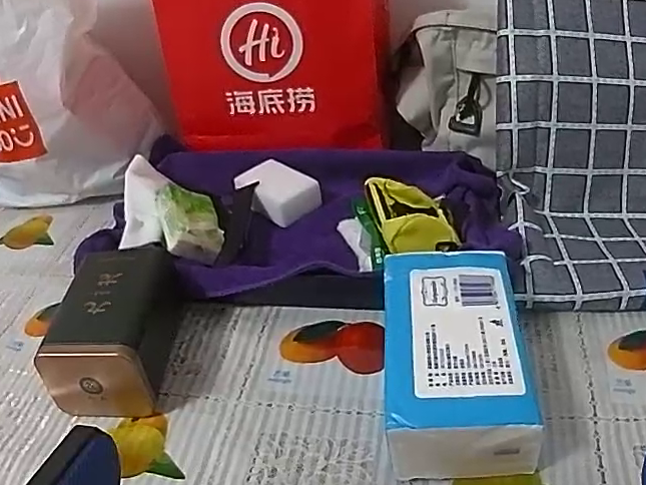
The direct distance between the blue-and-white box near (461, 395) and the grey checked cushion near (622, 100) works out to 345 mm.
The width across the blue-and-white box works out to 86 mm.
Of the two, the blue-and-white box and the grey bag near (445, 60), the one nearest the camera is the blue-and-white box.
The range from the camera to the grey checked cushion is 534 mm.
